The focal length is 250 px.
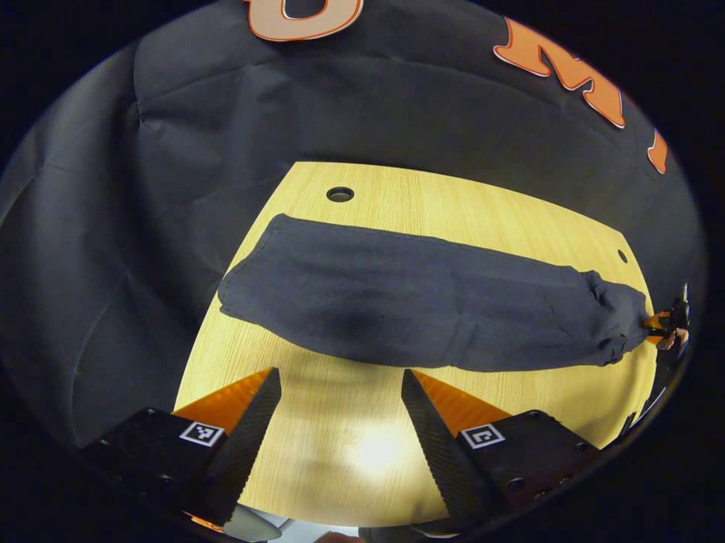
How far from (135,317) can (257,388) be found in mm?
619

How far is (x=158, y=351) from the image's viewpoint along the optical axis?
0.480 meters

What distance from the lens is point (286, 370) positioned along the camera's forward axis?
175 millimetres

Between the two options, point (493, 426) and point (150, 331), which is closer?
point (493, 426)

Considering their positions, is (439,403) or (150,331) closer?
(439,403)

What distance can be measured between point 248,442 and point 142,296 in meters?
0.645

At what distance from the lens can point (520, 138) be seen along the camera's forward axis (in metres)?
0.320

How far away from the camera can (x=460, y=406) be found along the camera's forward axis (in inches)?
3.53

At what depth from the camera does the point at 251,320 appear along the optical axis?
0.199m

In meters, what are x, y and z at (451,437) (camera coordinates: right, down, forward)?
(0.036, 0.070, 0.065)

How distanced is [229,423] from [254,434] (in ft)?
0.067

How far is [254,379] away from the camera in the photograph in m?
0.114

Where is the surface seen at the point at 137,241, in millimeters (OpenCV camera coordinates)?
(-561, -92, 404)

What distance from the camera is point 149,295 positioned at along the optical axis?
460 millimetres

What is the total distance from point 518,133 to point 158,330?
102.1 centimetres

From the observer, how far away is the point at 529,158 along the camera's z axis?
0.358 metres
